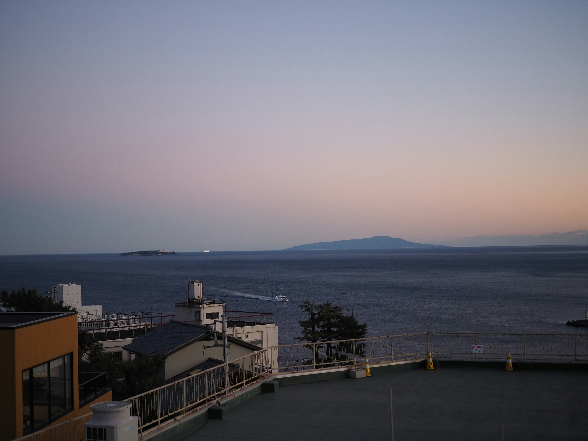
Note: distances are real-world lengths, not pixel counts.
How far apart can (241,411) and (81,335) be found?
17.6 m

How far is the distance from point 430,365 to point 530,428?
5393 millimetres

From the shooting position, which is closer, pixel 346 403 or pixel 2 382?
pixel 2 382

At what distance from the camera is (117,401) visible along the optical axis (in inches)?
363

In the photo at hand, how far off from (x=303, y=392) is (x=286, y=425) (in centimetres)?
253

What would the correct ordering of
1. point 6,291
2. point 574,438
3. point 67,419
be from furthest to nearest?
point 6,291 → point 67,419 → point 574,438

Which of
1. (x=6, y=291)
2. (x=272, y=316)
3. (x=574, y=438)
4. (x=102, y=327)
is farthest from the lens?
(x=272, y=316)

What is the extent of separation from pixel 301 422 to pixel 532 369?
8.05 meters

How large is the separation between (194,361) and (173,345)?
1.43 meters

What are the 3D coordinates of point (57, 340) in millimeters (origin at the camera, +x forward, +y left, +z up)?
(11273, 5135, -2591)

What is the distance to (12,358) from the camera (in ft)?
31.7

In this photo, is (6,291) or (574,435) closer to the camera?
(574,435)

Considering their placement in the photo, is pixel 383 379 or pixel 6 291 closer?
pixel 383 379

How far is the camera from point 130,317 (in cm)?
5984

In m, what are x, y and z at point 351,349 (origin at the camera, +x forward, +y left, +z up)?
(42.88, -4.73, -10.66)

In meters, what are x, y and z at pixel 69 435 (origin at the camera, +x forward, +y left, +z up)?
(10.18, 4.40, -4.21)

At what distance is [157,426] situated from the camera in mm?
9680

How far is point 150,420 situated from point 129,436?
6.00 metres

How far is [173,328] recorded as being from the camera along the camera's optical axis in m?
29.6

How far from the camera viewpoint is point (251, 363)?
14.3 meters

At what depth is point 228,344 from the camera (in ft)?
89.2

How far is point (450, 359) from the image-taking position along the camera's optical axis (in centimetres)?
1583

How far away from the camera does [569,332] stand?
68438 mm
